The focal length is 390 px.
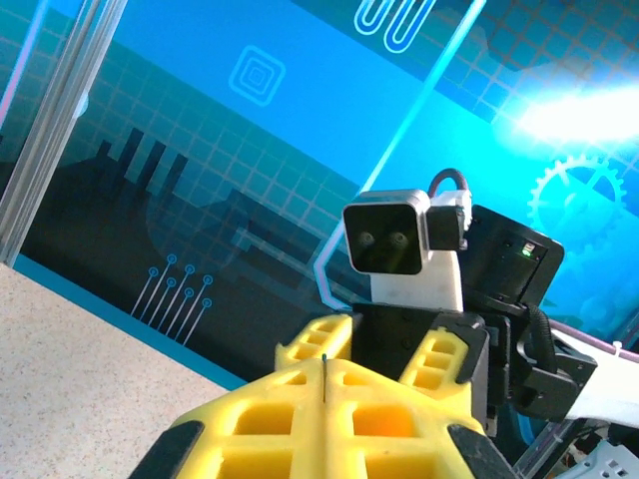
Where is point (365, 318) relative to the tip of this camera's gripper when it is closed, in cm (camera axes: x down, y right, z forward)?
(1.1, 2.5, 12.6)

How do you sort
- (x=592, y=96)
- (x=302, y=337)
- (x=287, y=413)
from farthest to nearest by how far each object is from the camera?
(x=592, y=96) > (x=302, y=337) > (x=287, y=413)

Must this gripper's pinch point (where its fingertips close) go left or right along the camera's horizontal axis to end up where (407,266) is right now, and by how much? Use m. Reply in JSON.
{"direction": "right", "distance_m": 0.045}

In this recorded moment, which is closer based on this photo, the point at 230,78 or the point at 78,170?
the point at 230,78

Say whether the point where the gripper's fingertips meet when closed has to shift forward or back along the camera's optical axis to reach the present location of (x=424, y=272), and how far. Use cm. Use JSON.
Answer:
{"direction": "forward", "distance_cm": 11.5}

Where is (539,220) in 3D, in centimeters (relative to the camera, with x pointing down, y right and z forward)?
(-3.1, 36.4, 63.8)

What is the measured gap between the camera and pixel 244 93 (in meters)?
0.630

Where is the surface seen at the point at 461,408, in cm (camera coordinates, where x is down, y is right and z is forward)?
(6.1, 5.1, 13.8)

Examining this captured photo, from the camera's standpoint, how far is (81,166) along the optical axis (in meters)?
0.669

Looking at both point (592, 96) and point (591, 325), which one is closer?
point (592, 96)

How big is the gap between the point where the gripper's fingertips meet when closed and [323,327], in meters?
0.111

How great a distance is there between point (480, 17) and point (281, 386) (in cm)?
67.7

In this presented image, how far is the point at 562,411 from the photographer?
272 mm

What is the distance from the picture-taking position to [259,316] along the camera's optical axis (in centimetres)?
69.9

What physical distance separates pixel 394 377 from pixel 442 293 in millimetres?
52

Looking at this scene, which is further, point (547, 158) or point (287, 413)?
point (547, 158)

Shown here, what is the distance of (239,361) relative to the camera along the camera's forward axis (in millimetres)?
716

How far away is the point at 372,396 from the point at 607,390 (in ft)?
1.107

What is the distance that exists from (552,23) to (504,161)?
0.212 m

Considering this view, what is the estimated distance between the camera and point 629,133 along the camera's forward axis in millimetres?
605

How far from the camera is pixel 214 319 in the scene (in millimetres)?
705

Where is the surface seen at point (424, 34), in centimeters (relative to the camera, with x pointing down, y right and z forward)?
(-31.6, 16.3, 59.5)

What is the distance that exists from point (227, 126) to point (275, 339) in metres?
0.382

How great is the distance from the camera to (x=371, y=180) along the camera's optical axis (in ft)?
2.109

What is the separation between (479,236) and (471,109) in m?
0.431

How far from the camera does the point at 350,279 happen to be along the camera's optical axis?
2.219ft

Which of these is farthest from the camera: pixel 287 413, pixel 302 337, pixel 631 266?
pixel 631 266
